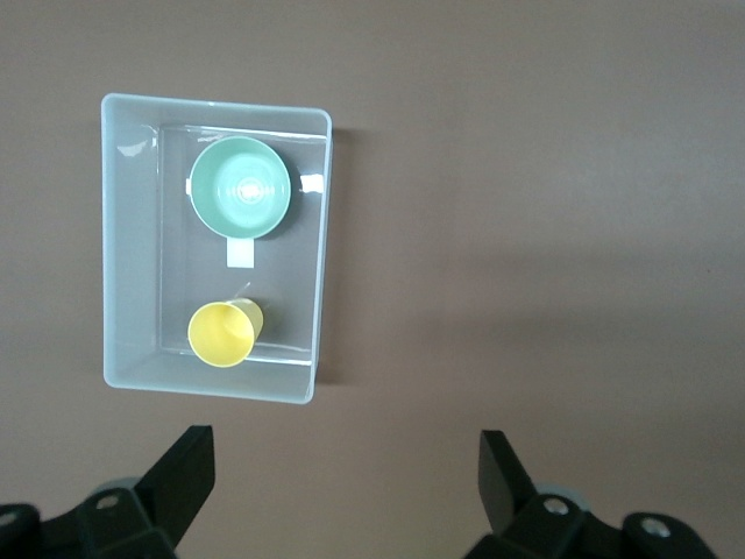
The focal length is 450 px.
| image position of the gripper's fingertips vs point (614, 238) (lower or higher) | lower |
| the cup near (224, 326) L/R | left |
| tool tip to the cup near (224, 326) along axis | 16 in |
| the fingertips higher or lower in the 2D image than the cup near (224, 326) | lower |
